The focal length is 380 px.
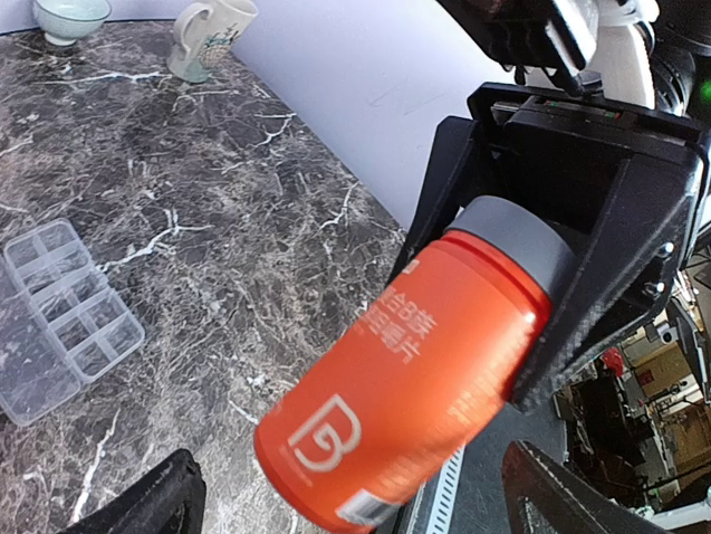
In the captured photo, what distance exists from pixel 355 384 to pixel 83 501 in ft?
0.767

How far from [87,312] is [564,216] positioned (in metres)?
0.318

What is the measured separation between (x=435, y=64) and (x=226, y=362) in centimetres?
59.9

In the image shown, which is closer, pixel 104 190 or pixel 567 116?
pixel 567 116

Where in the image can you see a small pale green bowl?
(71, 16)

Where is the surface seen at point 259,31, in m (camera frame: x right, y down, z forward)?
(-0.196, -0.487, 0.674)

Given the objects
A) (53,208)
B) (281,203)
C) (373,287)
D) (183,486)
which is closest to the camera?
(183,486)

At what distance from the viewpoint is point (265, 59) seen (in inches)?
27.59

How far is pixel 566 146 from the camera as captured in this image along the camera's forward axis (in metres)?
0.106

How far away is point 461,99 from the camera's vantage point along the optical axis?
2.082ft

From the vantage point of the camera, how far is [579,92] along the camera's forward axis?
101mm

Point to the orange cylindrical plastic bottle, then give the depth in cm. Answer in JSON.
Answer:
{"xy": [406, 379], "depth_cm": 9.2}

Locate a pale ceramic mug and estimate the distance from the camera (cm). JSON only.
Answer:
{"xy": [211, 38], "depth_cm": 43.8}

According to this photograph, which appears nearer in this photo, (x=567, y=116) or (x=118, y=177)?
(x=567, y=116)

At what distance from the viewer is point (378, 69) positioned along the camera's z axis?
2.138ft

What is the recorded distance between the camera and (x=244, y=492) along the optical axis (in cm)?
26.3

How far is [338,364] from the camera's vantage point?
0.336 ft

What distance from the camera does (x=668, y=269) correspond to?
0.302 ft

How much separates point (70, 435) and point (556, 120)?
0.320m

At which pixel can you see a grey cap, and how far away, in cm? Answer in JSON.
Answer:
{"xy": [518, 250], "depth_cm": 9.1}

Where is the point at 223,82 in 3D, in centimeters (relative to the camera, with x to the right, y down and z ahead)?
(-21.5, -30.4, 55.5)
